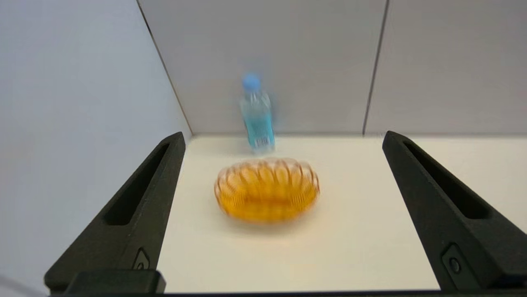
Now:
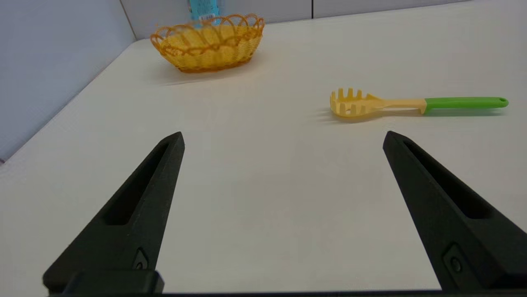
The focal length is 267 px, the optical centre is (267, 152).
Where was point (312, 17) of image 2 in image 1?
[363, 133]
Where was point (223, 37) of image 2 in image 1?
[278, 179]
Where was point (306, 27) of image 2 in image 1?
[356, 153]
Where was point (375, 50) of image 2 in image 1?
hidden
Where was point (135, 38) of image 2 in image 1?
[192, 134]
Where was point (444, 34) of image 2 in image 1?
[496, 205]
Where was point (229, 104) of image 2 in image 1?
[285, 286]
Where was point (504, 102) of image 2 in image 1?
out of view
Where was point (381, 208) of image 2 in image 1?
out of view
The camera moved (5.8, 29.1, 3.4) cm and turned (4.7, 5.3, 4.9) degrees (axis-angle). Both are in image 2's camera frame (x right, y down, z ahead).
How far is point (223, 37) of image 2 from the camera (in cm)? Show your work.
Match in image 1: (278, 179)
Lens distortion: small
With the camera's turn undone = (278, 179) rotated by (-4.7, -5.3, -4.9) degrees = (257, 201)
Parallax in y = 201 - 37 = 164 px
Pixels from centre = 201 - 152 = 49 px
Depth = (focal length * move down - pixels from centre * move ahead) / parallax = (267 * 29.1 - 49 * 3.4) / 164 = (7769.7 - 166.6) / 164 = 7603.1 / 164 = 46.4 cm
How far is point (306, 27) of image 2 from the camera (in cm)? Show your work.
Match in image 1: (356, 153)
Lens distortion: small
With the camera's turn undone = (356, 153) rotated by (-4.7, -5.3, -4.9) degrees = (330, 168)
Parallax in y = 168 - 27 = 141 px
Pixels from centre = 168 - 152 = 16 px
Depth = (focal length * move down - pixels from centre * move ahead) / parallax = (267 * 29.1 - 16 * 3.4) / 141 = (7769.7 - 54.4) / 141 = 7715.3 / 141 = 54.7 cm
